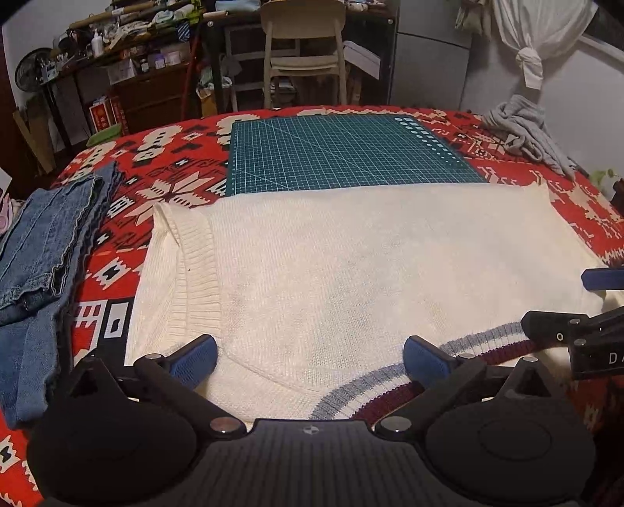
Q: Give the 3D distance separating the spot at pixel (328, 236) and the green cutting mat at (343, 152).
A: 172 mm
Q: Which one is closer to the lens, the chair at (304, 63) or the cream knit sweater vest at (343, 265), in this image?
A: the cream knit sweater vest
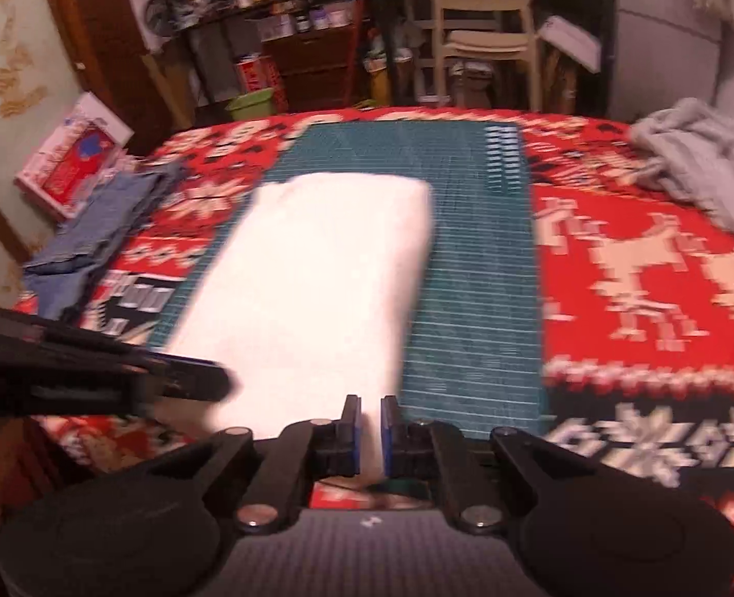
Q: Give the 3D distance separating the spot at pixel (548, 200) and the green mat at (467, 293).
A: 148 mm
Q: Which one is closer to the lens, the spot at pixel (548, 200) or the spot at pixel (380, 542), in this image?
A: the spot at pixel (380, 542)
